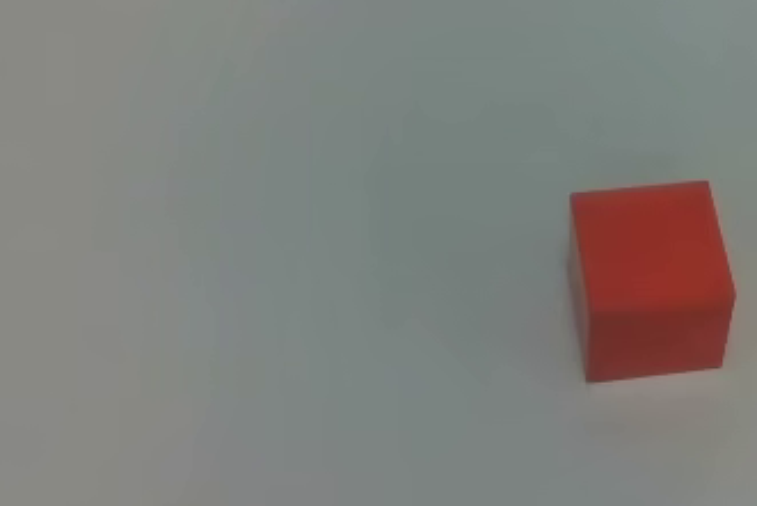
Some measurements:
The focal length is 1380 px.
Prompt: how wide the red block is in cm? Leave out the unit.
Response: 4.0

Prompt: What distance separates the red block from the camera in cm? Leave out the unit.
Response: 35.3

